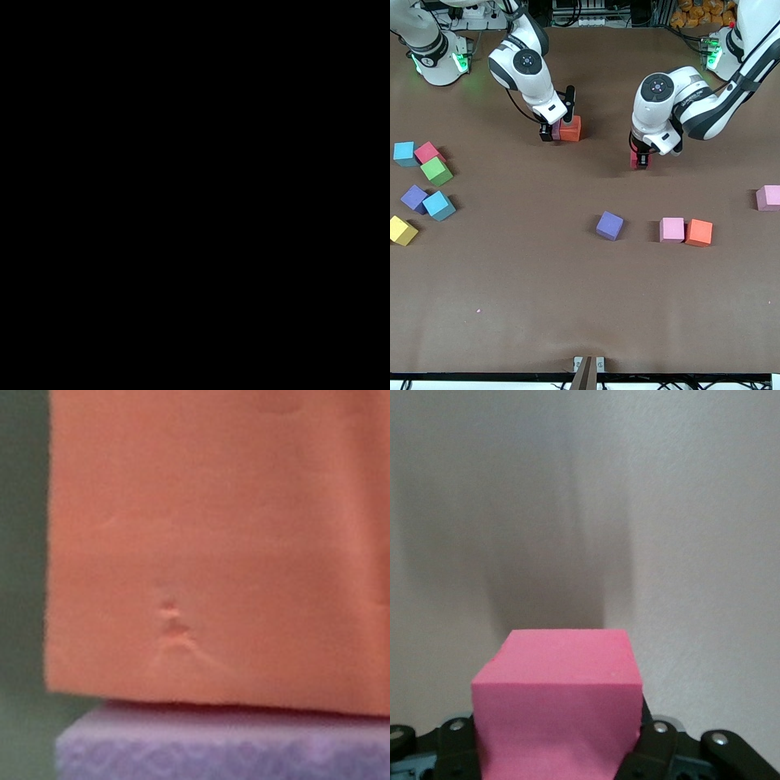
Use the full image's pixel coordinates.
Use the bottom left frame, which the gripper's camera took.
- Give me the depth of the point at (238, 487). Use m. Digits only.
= 0.100
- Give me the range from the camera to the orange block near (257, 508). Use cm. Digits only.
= 9.9
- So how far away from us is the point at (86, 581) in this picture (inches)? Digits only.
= 4.3
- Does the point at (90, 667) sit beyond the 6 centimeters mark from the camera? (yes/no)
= yes
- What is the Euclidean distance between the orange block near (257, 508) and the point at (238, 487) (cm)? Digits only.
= 0.4
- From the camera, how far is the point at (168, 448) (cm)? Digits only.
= 10.2
